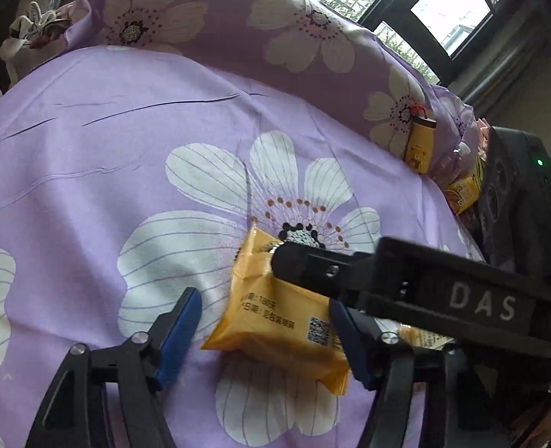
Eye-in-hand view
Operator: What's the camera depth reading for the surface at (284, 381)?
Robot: approx. 109 mm
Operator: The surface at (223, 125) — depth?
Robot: approx. 204 mm
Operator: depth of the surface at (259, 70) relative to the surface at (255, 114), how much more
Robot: approx. 94 mm
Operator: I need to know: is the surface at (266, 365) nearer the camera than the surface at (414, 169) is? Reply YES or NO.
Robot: YES
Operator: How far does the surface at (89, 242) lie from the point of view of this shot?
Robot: approx. 94 mm
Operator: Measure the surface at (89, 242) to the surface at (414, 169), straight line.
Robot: approx. 597 mm
